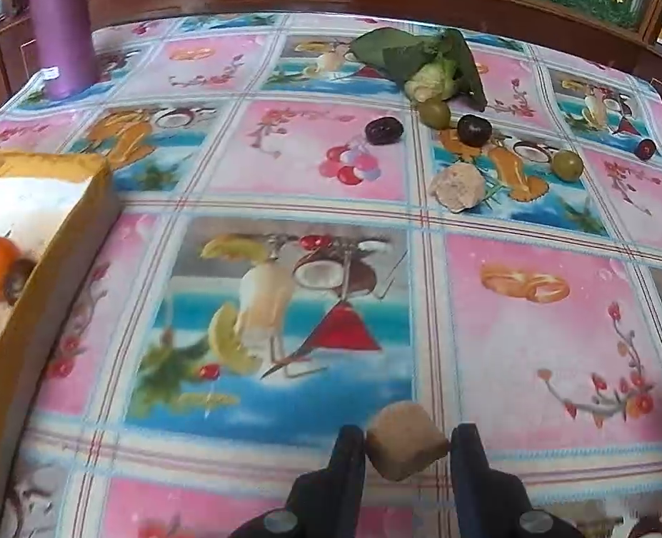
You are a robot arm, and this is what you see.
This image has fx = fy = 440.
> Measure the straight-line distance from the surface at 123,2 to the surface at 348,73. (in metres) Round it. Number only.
1.10
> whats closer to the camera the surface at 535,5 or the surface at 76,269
surface at 76,269
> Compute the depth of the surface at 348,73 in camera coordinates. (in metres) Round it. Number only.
0.40
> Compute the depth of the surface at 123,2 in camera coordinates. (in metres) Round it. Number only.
1.03
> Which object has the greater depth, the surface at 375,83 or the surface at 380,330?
surface at 375,83
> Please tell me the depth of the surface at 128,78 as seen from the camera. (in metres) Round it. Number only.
0.40
